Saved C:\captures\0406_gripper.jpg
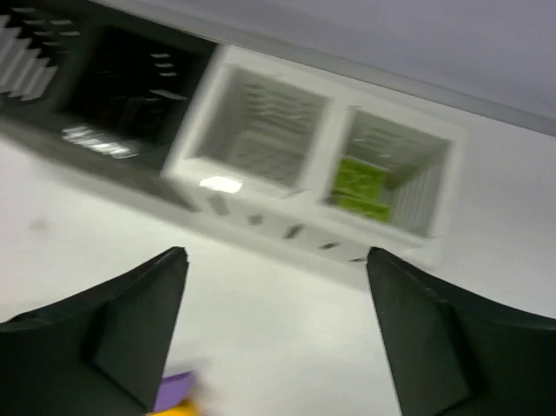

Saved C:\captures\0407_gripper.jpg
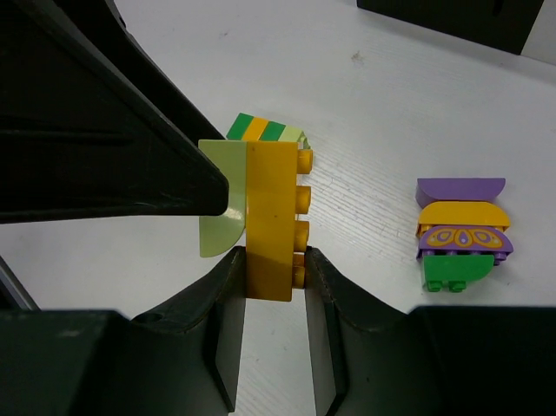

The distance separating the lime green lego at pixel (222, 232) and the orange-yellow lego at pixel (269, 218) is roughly 2 cm.
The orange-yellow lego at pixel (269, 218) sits 13 cm from the camera.
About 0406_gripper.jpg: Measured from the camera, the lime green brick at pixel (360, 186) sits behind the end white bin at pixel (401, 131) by 7 cm.
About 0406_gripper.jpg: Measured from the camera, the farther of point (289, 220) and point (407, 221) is point (407, 221).
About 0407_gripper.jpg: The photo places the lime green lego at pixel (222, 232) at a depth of 14 cm.
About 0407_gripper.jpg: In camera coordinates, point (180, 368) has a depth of 5 cm.
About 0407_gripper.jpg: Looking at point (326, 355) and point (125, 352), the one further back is point (326, 355).
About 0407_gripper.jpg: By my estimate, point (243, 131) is 35 cm from the camera.
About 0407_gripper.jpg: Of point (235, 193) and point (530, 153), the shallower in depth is point (235, 193).
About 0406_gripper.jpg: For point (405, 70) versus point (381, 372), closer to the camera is point (381, 372).
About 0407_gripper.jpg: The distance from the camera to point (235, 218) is 13 cm.
